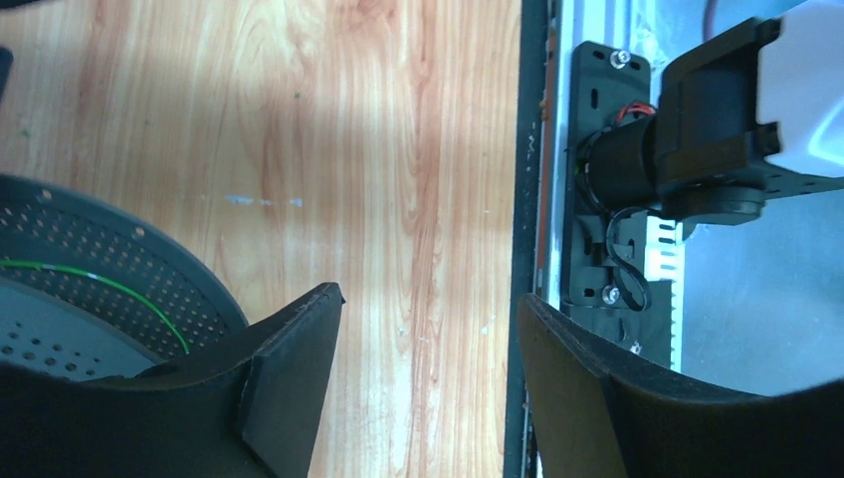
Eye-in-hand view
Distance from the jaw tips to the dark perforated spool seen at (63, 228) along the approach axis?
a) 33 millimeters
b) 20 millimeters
b
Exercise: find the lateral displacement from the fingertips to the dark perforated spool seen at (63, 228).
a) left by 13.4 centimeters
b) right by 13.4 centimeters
a
